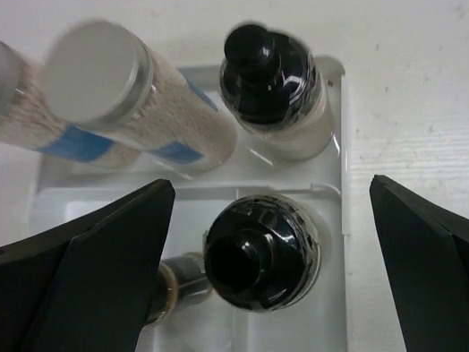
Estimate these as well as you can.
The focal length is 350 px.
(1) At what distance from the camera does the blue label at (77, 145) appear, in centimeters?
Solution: 26.4 cm.
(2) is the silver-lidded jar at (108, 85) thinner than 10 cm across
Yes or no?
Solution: Yes.
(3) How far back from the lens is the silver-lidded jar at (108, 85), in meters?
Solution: 0.173 m.
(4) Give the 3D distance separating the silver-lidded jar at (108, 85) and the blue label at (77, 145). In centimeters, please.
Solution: 11.8 cm.
